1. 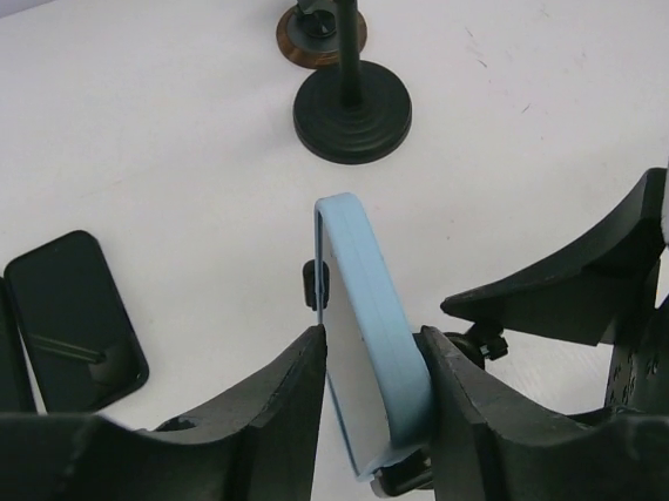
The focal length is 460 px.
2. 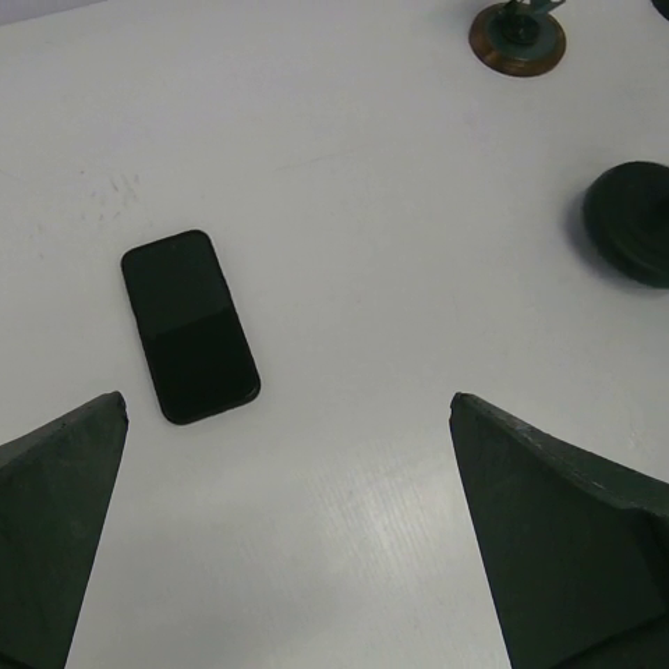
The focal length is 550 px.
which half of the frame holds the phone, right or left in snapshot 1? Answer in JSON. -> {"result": "left"}
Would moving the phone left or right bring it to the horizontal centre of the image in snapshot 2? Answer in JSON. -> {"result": "right"}
